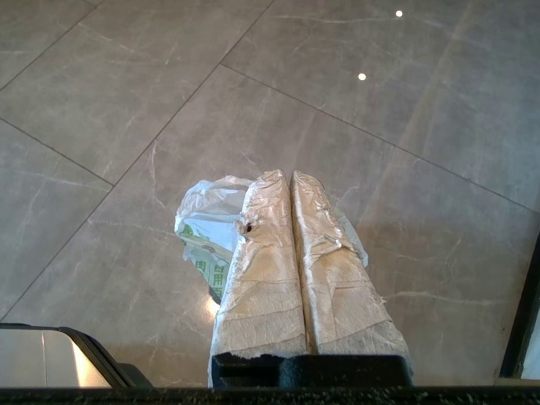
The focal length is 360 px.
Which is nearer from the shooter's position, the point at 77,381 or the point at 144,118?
the point at 77,381

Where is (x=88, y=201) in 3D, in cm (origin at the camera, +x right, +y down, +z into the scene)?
(-38.2, -0.2, 74.5)

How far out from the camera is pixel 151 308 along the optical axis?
2.169 ft

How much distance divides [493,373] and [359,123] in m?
0.567

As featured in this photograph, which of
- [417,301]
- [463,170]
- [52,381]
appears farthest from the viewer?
[463,170]

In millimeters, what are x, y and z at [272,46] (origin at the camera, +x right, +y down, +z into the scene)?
(5, -413, 963)

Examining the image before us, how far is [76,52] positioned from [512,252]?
3.690ft

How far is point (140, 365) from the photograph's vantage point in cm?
62.2

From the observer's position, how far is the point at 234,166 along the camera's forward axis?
2.622 ft

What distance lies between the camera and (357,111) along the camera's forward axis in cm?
88.5

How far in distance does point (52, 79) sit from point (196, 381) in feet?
2.591

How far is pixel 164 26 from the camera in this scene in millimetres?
976

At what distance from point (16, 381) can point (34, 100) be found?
705 millimetres

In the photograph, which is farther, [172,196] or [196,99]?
[196,99]

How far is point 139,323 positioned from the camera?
2.126ft

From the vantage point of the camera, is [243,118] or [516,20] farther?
[516,20]

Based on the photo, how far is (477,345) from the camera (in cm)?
66.9

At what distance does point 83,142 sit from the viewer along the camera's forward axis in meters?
0.807

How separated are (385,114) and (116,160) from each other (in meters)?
0.635

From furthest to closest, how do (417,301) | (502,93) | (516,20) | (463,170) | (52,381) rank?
1. (516,20)
2. (502,93)
3. (463,170)
4. (417,301)
5. (52,381)

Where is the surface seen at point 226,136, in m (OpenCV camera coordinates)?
(-0.100, -0.151, 0.832)

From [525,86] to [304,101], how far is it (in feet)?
1.893

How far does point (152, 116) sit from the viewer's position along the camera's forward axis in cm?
84.6
